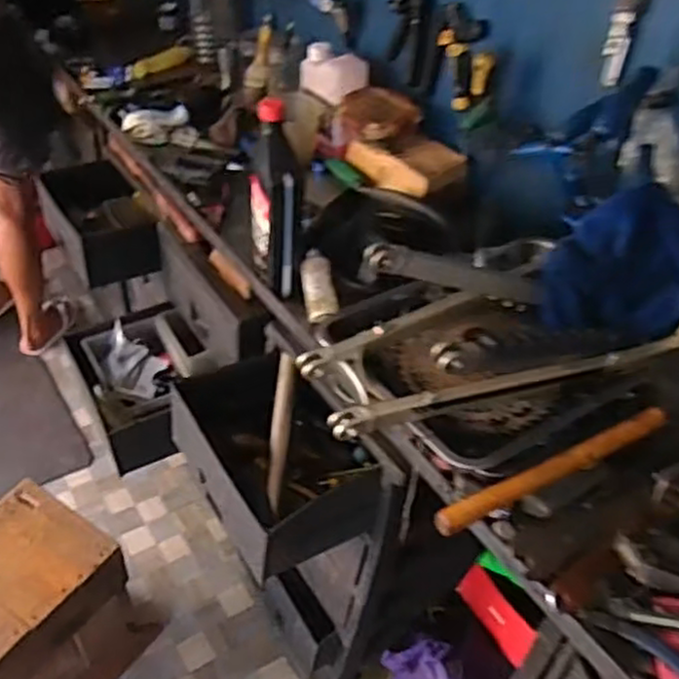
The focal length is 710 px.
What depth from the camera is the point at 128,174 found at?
1534 millimetres

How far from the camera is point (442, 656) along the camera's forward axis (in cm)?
117.2

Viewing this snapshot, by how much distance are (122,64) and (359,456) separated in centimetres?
106.6

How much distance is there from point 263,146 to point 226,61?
0.737 meters

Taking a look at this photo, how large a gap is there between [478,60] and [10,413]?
1.535 meters

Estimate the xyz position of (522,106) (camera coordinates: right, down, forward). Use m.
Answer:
(0.264, -0.337, 1.091)

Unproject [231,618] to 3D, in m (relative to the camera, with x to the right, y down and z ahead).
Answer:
(-0.237, 0.610, 1.512)

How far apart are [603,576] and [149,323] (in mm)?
990

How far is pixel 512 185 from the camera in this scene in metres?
1.141

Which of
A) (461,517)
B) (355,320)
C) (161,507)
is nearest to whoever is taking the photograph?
(461,517)

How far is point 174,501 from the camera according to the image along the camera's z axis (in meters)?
1.770

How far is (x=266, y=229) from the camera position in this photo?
0.988 meters

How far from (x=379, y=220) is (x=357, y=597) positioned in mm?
601

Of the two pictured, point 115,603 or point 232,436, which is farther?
point 115,603

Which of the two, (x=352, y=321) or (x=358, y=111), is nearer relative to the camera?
(x=352, y=321)

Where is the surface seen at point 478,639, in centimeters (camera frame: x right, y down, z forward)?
(24.7, 53.6, 126.6)

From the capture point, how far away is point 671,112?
35.51 inches

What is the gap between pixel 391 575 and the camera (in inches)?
41.77

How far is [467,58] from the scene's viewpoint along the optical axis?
1061 mm

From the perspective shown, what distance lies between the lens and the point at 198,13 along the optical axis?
158.3cm

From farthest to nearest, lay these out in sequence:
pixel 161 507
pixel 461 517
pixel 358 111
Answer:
pixel 161 507 → pixel 358 111 → pixel 461 517

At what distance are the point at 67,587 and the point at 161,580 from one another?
47.7cm

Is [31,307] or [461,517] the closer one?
[461,517]
